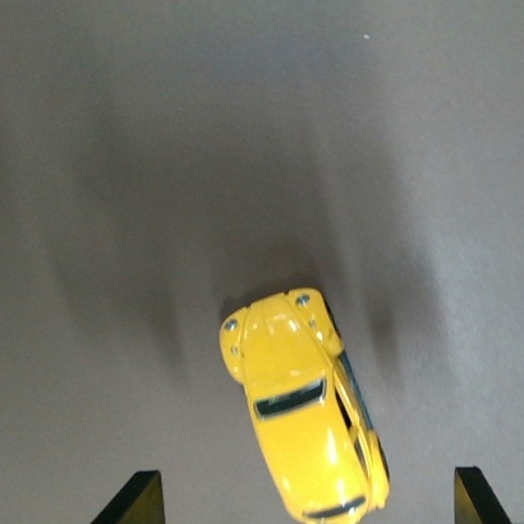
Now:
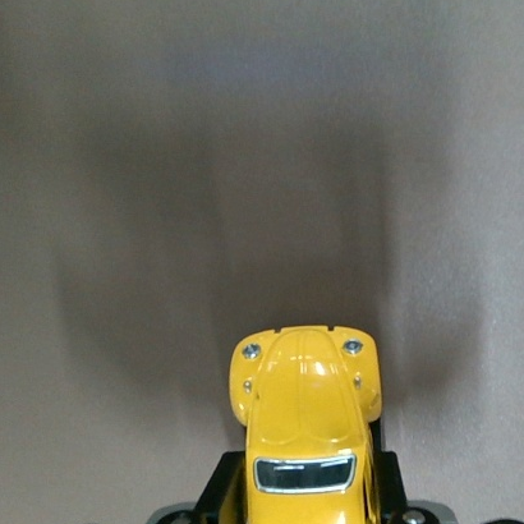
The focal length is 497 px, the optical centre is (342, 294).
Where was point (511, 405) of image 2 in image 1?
[488, 446]
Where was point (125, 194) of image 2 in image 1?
[177, 341]
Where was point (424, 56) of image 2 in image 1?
[378, 211]
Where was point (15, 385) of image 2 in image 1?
[115, 492]
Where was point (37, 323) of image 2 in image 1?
[125, 444]
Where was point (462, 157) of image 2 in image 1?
[418, 276]
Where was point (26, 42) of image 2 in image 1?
[89, 247]
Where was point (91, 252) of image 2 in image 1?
[158, 386]
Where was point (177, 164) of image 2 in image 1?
[211, 314]
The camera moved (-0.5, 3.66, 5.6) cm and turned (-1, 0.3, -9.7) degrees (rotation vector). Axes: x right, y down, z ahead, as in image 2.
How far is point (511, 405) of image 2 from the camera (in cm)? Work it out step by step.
In image 1: (488, 446)
Lens distortion: small
With the camera's turn undone = (488, 446) rotated by (1, -0.3, 9.7) degrees = (458, 458)
Disparity in x = 458 − 511 = -53 px
Pixels from centre = 458 − 342 = 116 px
Depth = (focal length × move right − pixels from centre × move ahead) ÷ disparity = (497 × (-0.5) − 116 × 5.6) ÷ (-53) = (-248.5 − 649.6) ÷ (-53) = -898.1 ÷ (-53) = 16.9 cm
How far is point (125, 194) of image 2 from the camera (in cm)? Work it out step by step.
In image 1: (177, 341)
Lens distortion: small
With the camera's turn undone = (177, 341) rotated by (1, -0.3, 9.7) degrees = (169, 304)
Disparity in y = 304 − 194 = 110 px
Pixels from centre = 304 − 294 = 10 px
Depth = (focal length × move down − pixels from centre × move ahead) ÷ disparity = (497 × 3.66 − 10 × 5.6) ÷ 110 = (1819.02 − 56) ÷ 110 = 1763.02 ÷ 110 = 16.0 cm
